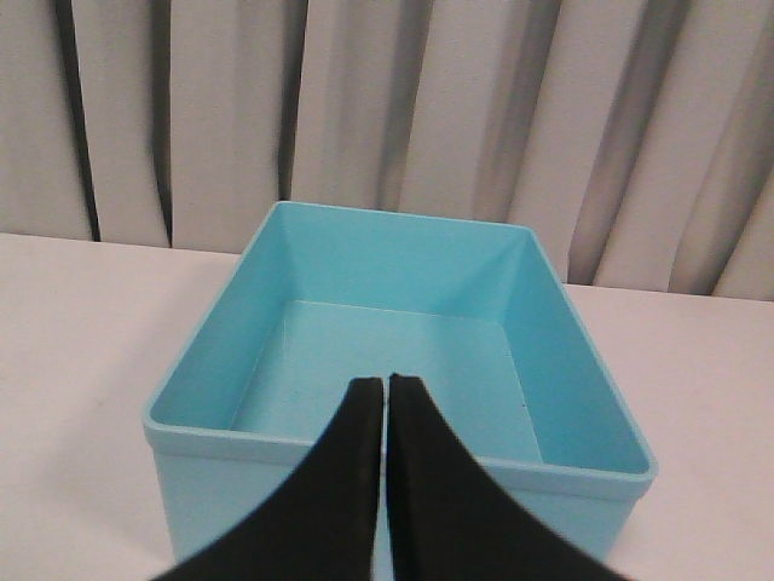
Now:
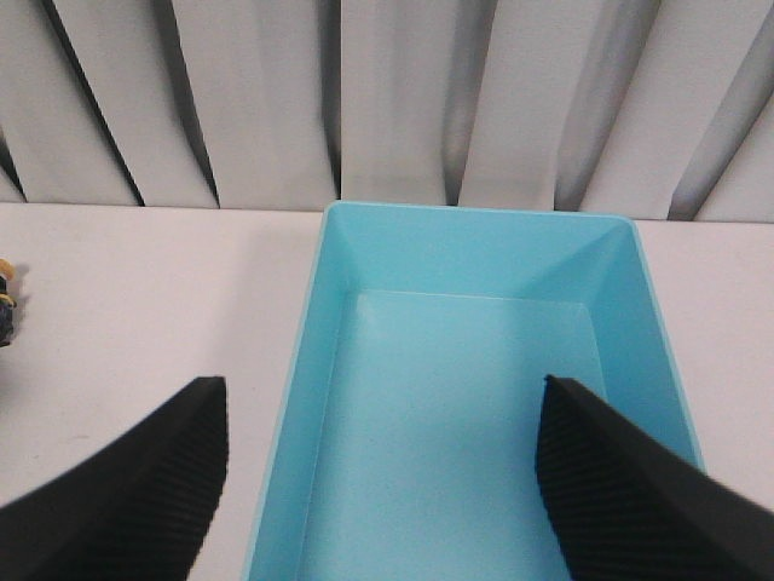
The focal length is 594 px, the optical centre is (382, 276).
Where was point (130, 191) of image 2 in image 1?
[89, 226]
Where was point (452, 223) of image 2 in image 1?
[380, 227]
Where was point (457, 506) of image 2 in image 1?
hidden
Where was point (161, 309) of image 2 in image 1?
[100, 304]
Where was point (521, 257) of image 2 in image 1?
[441, 267]
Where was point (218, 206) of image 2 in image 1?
[170, 245]
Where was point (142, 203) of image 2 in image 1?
[97, 239]
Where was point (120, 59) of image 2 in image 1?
[114, 86]
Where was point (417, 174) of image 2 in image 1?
hidden
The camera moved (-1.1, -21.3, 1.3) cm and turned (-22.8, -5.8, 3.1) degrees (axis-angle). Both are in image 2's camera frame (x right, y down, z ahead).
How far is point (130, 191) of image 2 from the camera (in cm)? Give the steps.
Same point in image 1: (89, 226)
Lens distortion: small
Without the rotation = (89, 226) rotated by (22.8, 5.8, -3.1) degrees = (123, -9)
Parallax in y = -9 − 191 = -200 px
Pixels from centre = -9 − 276 = -285 px
Depth = (focal length × move down − pixels from centre × move ahead) / parallax = (594 × (-21.3) − (-285) × 1.3) / (-200) = (-12652.2 − (-370.5)) / (-200) = -12281.7 / (-200) = 61.4 cm
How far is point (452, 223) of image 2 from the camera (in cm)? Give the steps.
Same point in image 1: (380, 227)
Lens distortion: small
Without the rotation = (380, 227) rotated by (22.8, 5.8, -3.1) degrees = (435, -36)
Parallax in y = -36 − 223 = -259 px
Pixels from centre = -36 − 276 = -312 px
Depth = (focal length × move down − pixels from centre × move ahead) / parallax = (594 × (-21.3) − (-312) × 1.3) / (-259) = (-12652.2 − (-405.6)) / (-259) = -12246.6 / (-259) = 47.3 cm
